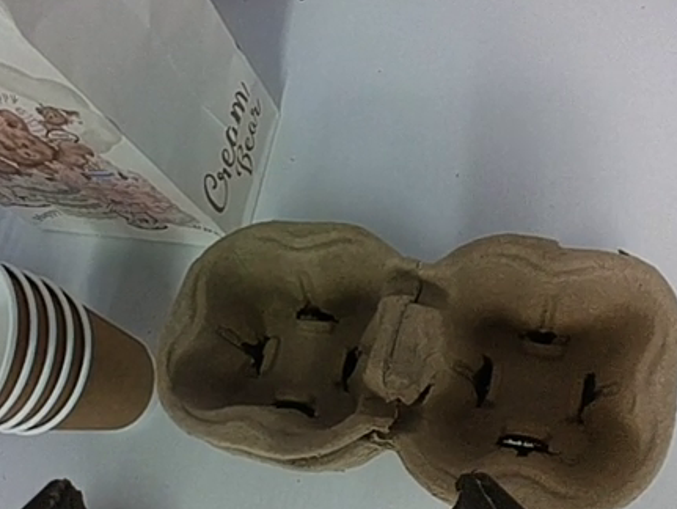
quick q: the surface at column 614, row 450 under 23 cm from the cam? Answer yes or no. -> yes
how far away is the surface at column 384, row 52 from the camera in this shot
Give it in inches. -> approximately 15.2 in
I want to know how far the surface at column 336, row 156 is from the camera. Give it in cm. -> approximately 36.3 cm
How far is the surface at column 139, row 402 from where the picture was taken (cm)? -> approximately 30.8 cm
